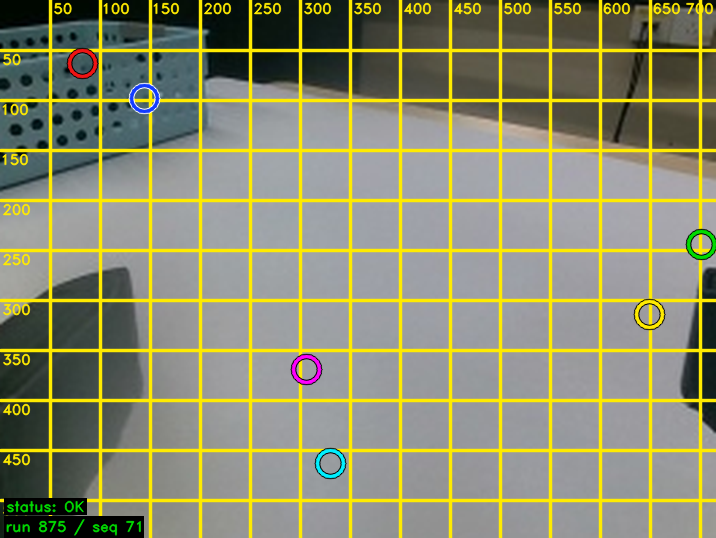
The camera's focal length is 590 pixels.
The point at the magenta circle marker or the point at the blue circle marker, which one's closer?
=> Going with the point at the magenta circle marker.
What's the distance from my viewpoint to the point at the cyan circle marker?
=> It's roughly 7.9 inches from the lens.
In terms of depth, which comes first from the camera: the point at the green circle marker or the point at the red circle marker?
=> The point at the green circle marker is closer to the camera.
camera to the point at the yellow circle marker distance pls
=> About 10.5 inches.
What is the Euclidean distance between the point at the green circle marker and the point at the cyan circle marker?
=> About 9.7 inches apart.
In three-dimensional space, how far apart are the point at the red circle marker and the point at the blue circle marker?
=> ~2.3 inches
